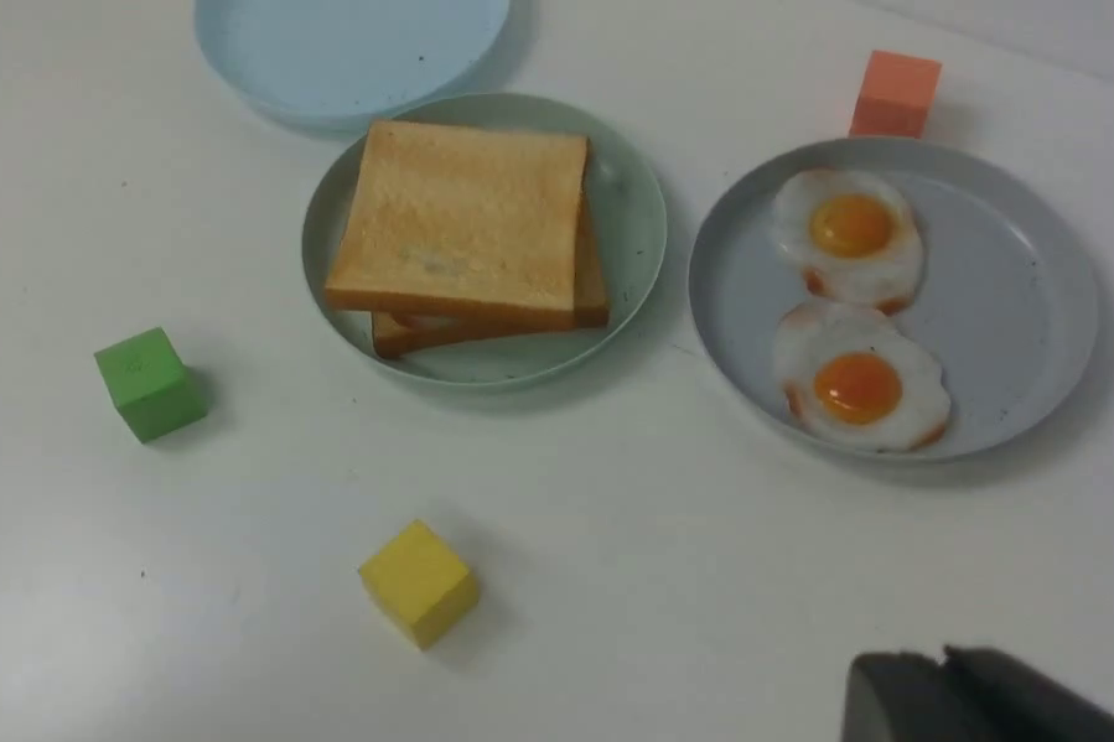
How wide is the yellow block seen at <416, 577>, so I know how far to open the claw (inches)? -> I'd say 1.7 inches.
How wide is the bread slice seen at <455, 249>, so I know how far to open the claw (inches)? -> I'd say 4.3 inches.
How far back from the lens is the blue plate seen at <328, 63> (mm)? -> Roughly 657 millimetres.
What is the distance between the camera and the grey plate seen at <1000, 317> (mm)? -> Roughly 537 millimetres from the viewpoint.
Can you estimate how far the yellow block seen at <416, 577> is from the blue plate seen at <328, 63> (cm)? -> My estimate is 34.5 centimetres.
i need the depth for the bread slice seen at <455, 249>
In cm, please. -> About 52.8 centimetres from the camera.
